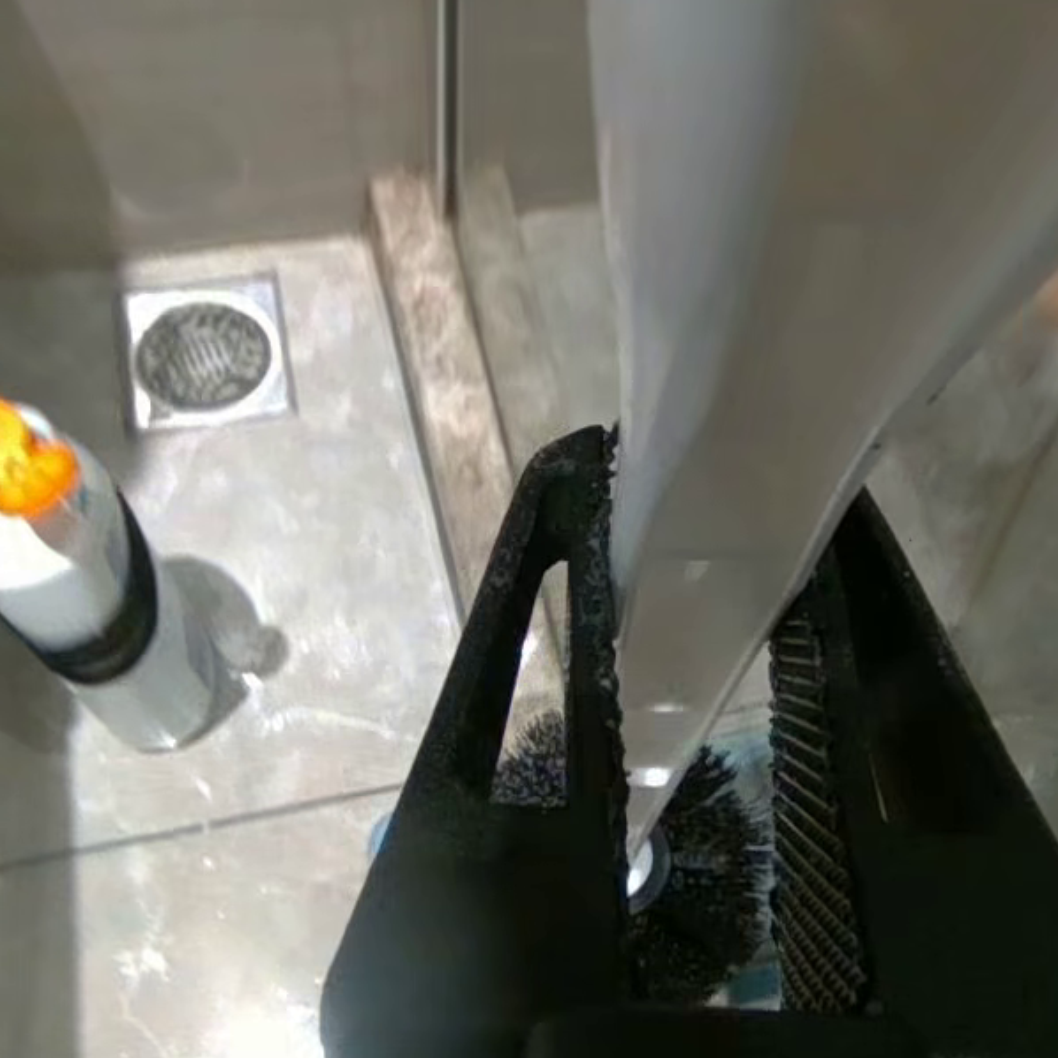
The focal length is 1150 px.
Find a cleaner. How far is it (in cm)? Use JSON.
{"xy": [39, 524], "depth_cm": 40.1}
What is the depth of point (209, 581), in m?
0.643
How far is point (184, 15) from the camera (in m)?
0.553
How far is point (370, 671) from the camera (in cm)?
62.8
